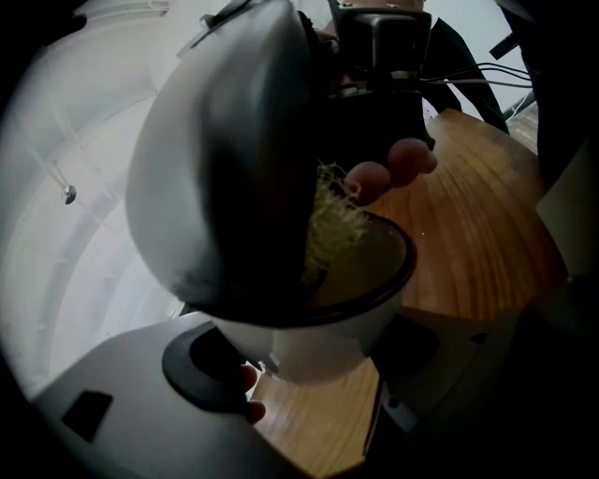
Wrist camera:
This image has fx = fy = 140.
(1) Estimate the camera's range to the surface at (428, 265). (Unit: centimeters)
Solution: 15.2 cm.
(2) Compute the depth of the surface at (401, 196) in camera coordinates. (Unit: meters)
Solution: 0.268 m.
